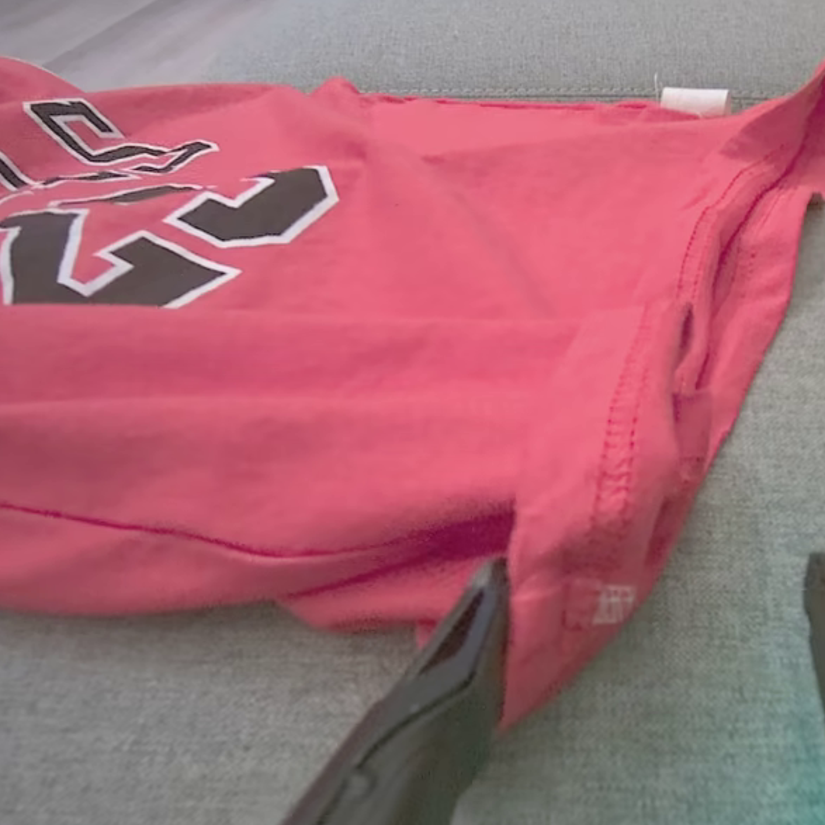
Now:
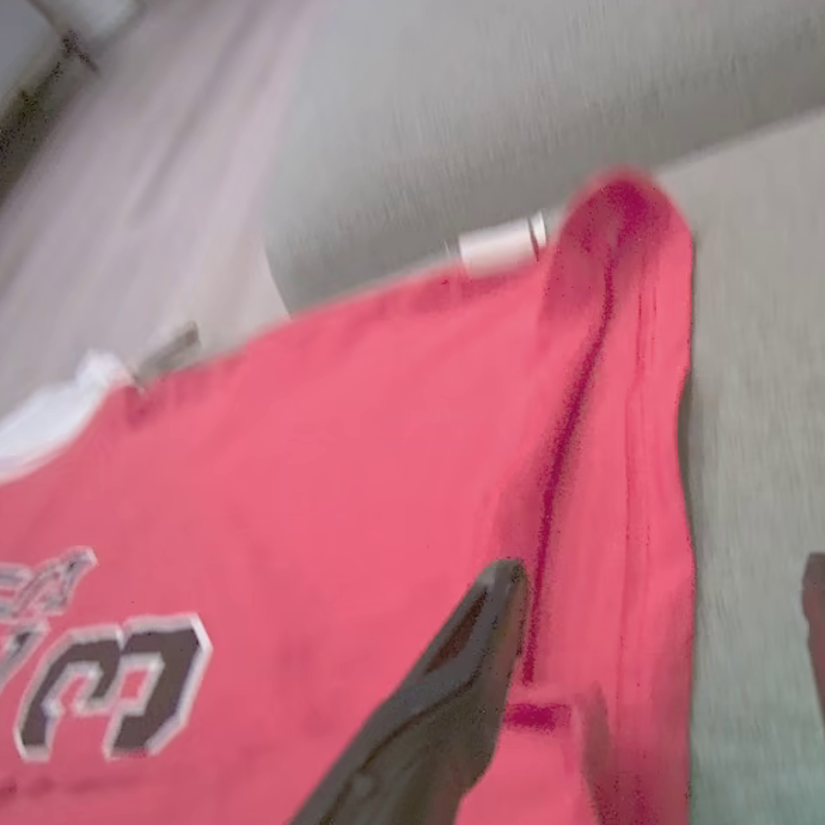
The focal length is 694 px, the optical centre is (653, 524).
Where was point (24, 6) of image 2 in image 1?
out of view
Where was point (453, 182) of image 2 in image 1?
hidden
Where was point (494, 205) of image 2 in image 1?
hidden
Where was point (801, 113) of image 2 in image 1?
hidden
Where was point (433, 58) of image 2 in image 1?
[431, 9]
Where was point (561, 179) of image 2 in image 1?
hidden
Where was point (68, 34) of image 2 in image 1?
out of view
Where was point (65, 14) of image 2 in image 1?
out of view
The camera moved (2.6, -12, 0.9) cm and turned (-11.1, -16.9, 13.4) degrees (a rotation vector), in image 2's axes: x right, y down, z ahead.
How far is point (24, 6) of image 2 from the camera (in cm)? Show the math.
Same point in image 1: out of view, so can't triangulate
Estimated depth ≈ 198.8 cm
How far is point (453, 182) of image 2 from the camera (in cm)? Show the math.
Same point in image 1: hidden, so can't triangulate
Estimated depth ≈ 39.4 cm
